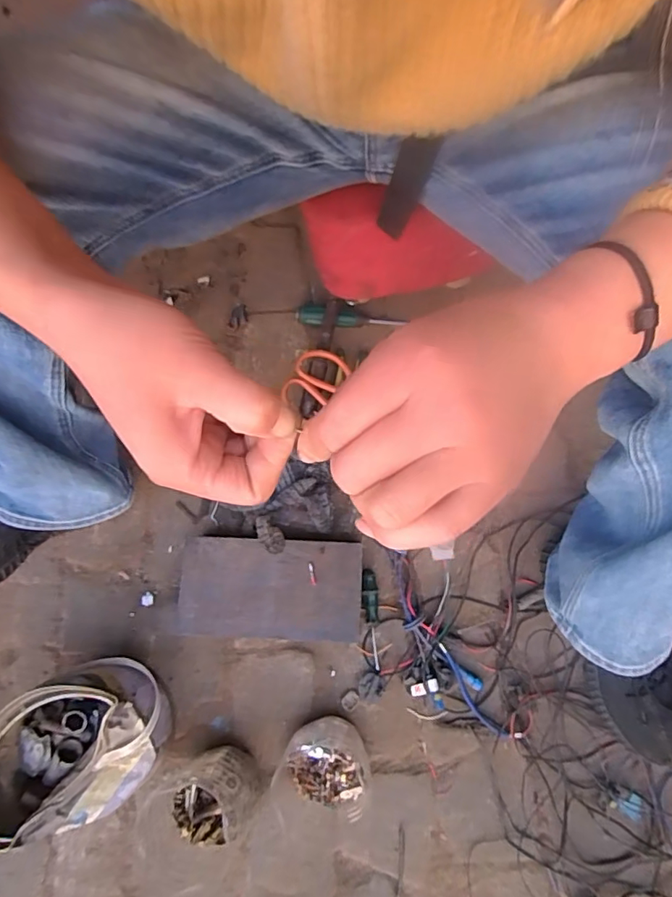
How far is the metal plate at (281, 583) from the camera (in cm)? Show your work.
Edge pixels: (179, 586), (361, 593)
Real span ~ 22.3 cm
Apparent span = sqrt((361 - 179)**2 + (593 - 586)**2) = 182 px
Focal length ~ 520 px
Distance = focal length * real span / apparent span = 520 * 22.3 / 182 = 63.7 cm
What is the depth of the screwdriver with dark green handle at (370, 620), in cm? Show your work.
Edge pixels: (371, 569), (374, 671)
Real span ~ 13.1 cm
Apparent span = sqrt((374 - 371)**2 + (671 - 569)**2) = 102 px
Distance = focal length * real span / apparent span = 520 * 13.1 / 102 = 66.8 cm
